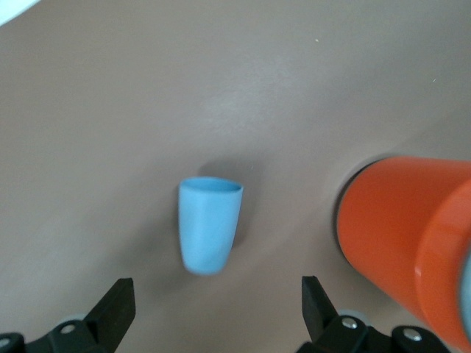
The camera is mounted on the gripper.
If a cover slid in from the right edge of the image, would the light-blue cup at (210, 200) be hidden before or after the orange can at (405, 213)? after
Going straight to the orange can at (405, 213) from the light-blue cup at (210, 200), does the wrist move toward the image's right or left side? right
